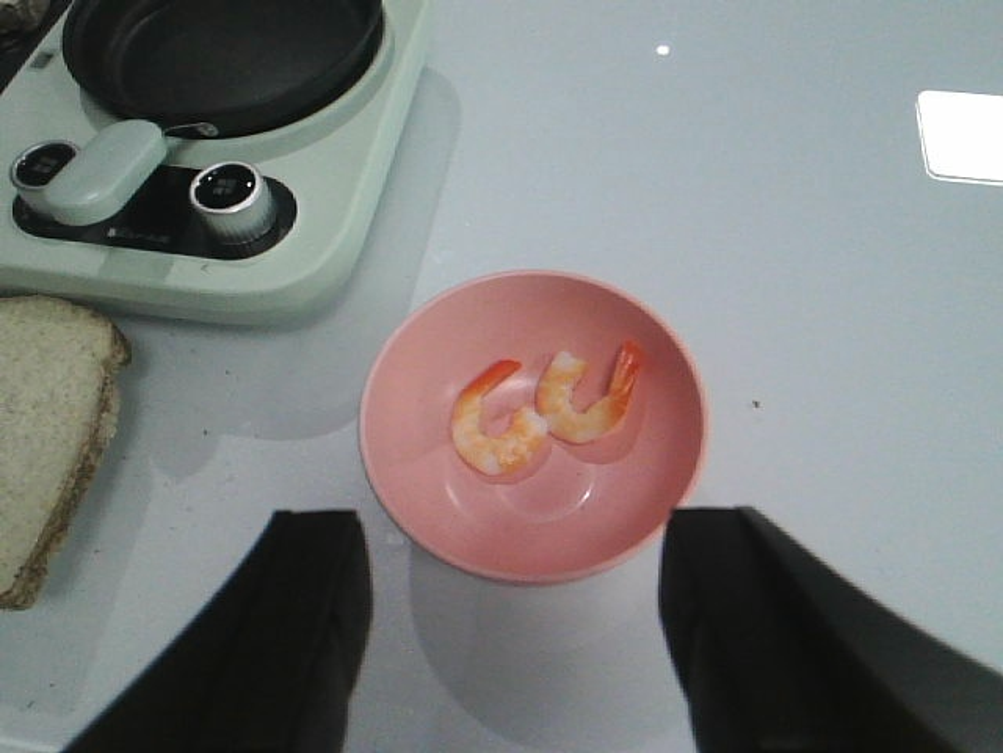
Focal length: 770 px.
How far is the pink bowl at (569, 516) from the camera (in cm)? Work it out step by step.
Actual size ≈ 13.2 cm
Opposite edges: (361, 427), (704, 427)
Apparent size = 704 - 361 = 343 px
Distance = focal length · actual size / apparent size = 770 · 13.2 / 343 = 29.6 cm
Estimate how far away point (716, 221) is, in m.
0.419
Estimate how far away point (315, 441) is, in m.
0.361
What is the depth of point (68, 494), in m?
0.316
